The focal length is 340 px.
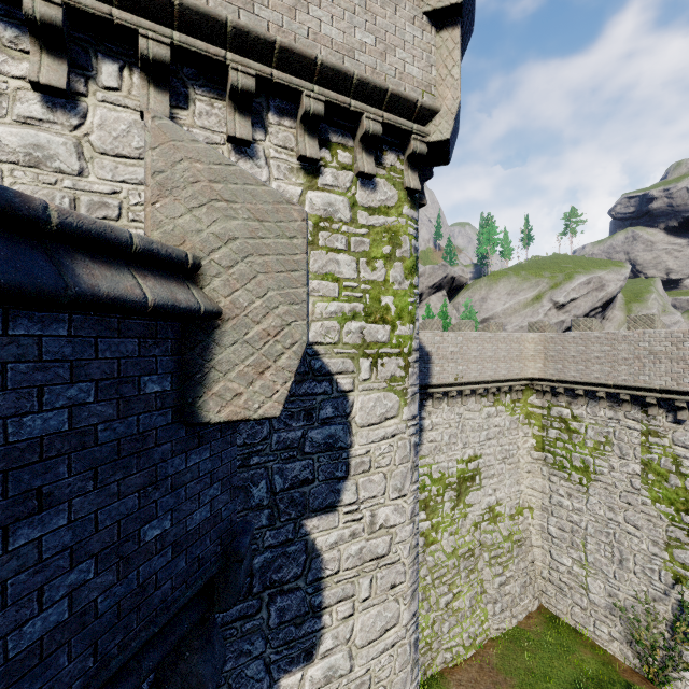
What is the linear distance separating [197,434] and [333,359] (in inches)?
116

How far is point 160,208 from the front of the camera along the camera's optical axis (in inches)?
96.9

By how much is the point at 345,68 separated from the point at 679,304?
95640 millimetres

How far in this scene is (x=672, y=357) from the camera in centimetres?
1462

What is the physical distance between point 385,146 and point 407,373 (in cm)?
392

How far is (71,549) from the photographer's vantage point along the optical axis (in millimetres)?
1792

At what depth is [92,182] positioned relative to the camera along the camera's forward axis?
396 centimetres

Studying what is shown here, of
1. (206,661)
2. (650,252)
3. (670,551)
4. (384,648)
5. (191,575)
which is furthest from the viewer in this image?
(650,252)

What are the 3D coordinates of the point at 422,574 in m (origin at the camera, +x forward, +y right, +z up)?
(16.44, 3.72, -10.97)

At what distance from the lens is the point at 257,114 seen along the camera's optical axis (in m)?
4.86

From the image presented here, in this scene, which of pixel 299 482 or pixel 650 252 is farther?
pixel 650 252

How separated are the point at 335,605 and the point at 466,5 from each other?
10113mm

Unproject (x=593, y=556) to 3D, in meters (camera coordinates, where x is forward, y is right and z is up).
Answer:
(17.72, 12.82, -10.88)

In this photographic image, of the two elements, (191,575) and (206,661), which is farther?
(206,661)

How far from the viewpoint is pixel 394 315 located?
598cm

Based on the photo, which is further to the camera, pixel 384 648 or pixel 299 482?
pixel 384 648

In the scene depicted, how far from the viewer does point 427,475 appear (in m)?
17.1

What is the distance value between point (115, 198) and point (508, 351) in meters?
19.4

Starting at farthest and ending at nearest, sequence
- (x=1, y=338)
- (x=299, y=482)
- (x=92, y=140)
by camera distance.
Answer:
(x=299, y=482)
(x=92, y=140)
(x=1, y=338)

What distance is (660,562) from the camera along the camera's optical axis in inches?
605

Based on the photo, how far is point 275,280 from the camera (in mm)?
2852

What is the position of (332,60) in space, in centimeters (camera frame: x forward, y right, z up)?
(493, -18, 406)

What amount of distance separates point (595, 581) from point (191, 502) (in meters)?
23.3
